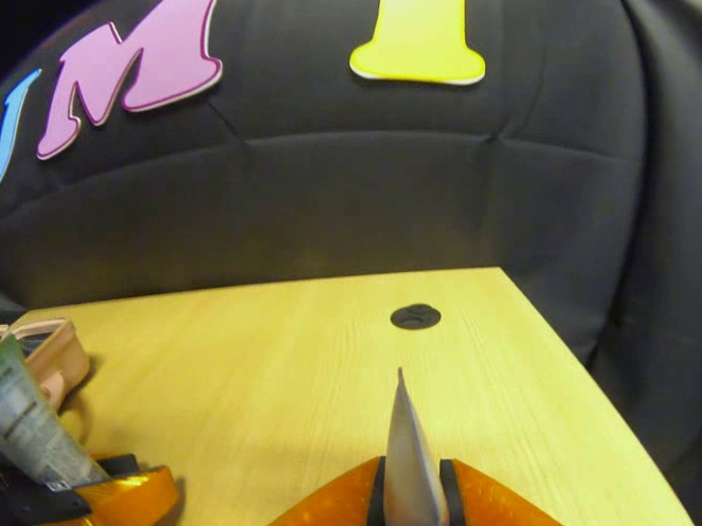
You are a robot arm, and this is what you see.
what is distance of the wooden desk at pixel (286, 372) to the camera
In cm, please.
28.6 cm.
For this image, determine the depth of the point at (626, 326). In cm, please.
41.2 cm.
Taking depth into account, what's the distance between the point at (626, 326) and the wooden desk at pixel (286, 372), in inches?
20.5 in.
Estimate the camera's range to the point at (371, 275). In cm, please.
48.1 cm.
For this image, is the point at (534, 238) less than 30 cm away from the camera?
No.
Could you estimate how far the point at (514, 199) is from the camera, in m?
0.411 m.
